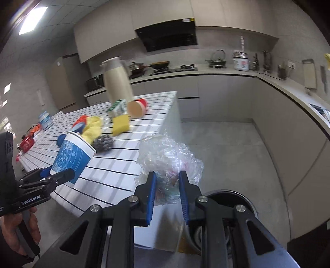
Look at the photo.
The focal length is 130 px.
Is the round black bin seen at (237, 198) in excess of 0.2 m from the lens? Return JSON.
=> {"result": true}
What's the distance to the point at (164, 93) from the camera position, in m? Return JSON.
=> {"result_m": 0.637}
From the camera, how far is the point at (185, 164), in m? Return JSON.
=> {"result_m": 0.137}
